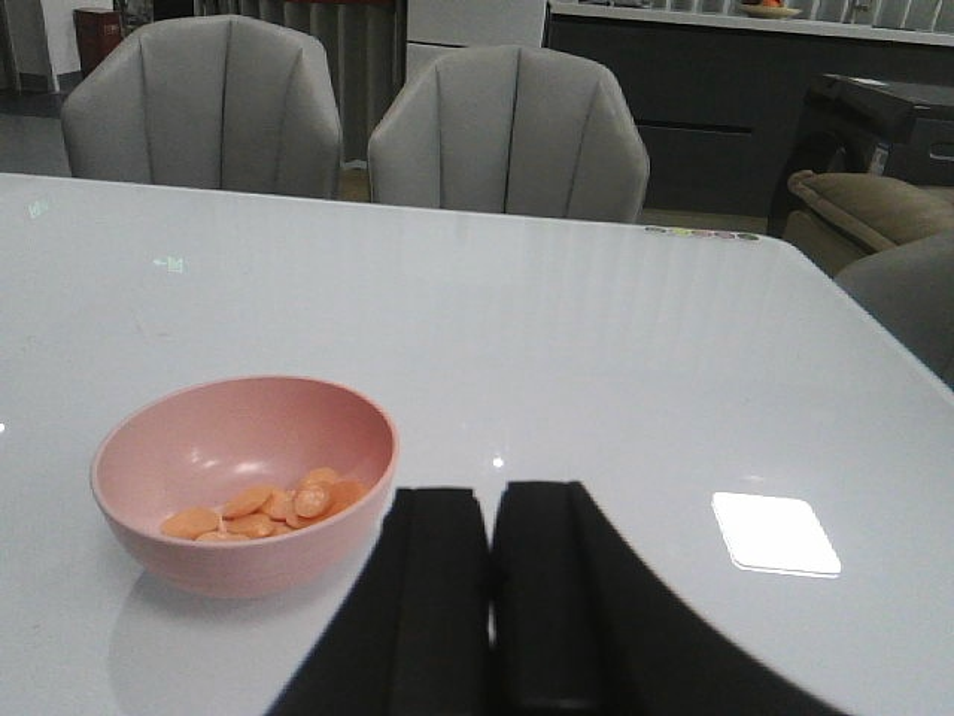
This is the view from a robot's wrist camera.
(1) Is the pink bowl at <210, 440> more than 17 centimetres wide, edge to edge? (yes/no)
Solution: No
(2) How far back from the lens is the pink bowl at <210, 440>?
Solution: Around 15.1 inches
